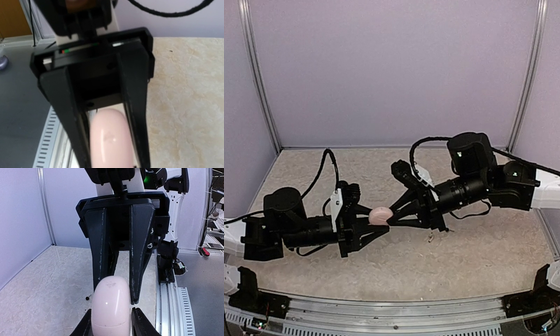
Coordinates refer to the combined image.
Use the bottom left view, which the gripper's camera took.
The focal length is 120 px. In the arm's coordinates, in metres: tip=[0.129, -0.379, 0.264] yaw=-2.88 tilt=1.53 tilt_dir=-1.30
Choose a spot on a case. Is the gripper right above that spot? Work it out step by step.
Case: at (111, 308)
Where the gripper would land: (113, 313)
Error right in the image ≈ 0.001 m
Error up in the image ≈ -0.017 m (measured in the arm's xy plane; from this camera angle, the point appears above the landing spot)
Image right, in the arm's axes = (cos(yaw), sin(yaw)) = (cos(-2.88), sin(-2.88)) = (-0.966, -0.259)
Image up, in the arm's axes = (-sin(yaw), cos(yaw)) = (0.259, -0.966)
Move = error right · image right + error up · image up = 0.001 · (-0.966, -0.259) + (-0.017) · (0.259, -0.966) = (-0.005, 0.016) m
Target = tip + move = (0.129, -0.379) + (-0.005, 0.016) = (0.124, -0.363) m
Distance to move = √((-0.005)² + 0.016²) = 0.017 m
Lined up (within 0.02 m)? 0.017 < 0.02, so yes
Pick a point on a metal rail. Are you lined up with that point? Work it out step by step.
Metal rail: at (171, 308)
Where the gripper would land: (113, 313)
Error right in the image ≈ 0.179 m
Error up in the image ≈ 0.158 m
Image right, in the arm's axes = (cos(yaw), sin(yaw)) = (cos(-2.88), sin(-2.88)) = (-0.966, -0.259)
Image up, in the arm's axes = (-sin(yaw), cos(yaw)) = (0.259, -0.966)
Move = error right · image right + error up · image up = 0.179 · (-0.966, -0.259) + 0.158 · (0.259, -0.966) = (-0.132, -0.199) m
Target = tip + move = (0.129, -0.379) + (-0.132, -0.199) = (-0.003, -0.578) m
Distance to move = √((-0.132)² + (-0.199)²) = 0.239 m
Lined up (within 0.02 m)? 0.239 ≥ 0.02, so no
